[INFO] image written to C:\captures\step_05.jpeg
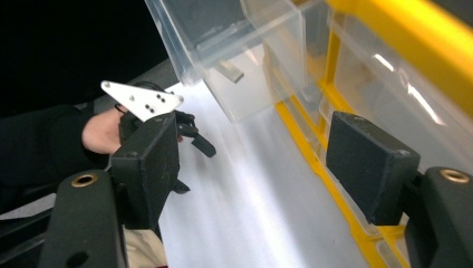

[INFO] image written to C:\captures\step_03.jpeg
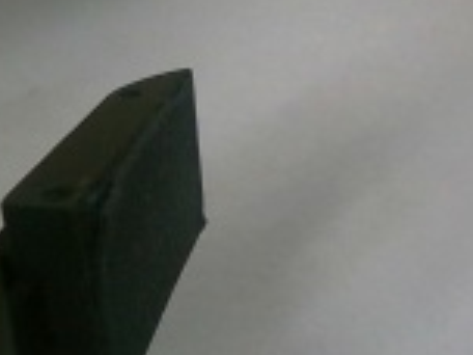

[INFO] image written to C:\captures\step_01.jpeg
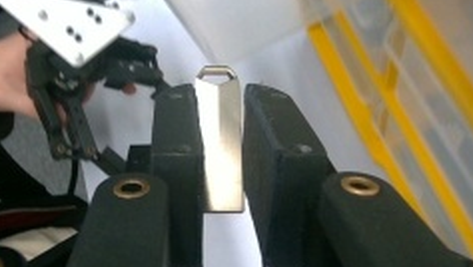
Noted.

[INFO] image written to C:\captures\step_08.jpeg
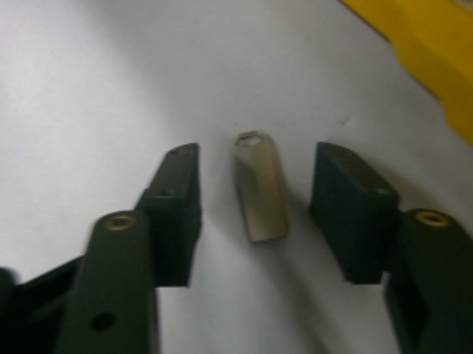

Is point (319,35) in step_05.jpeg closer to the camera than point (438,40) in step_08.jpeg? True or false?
False.

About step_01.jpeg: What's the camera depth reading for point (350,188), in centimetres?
~7.7 centimetres.

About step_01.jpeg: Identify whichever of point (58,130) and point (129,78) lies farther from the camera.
Point (129,78).

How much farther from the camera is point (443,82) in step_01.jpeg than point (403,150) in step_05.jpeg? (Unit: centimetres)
11.0 centimetres.

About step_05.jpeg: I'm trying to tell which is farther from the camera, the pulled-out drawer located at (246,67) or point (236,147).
Point (236,147).

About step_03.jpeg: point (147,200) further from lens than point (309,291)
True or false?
False.

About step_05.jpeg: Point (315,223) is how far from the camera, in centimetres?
~35.4 centimetres.

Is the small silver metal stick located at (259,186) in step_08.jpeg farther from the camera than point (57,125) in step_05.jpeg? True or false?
False.

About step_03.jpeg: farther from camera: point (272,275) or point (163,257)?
Point (272,275).

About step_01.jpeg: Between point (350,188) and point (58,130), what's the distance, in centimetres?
~28.0 centimetres.

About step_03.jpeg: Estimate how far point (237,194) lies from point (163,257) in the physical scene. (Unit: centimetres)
~7.5 centimetres.

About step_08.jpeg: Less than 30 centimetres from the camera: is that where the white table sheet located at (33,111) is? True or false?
True.

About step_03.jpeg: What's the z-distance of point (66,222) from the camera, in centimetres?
~6.8 centimetres.

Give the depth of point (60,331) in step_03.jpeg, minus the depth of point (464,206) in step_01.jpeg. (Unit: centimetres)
-16.1 centimetres.

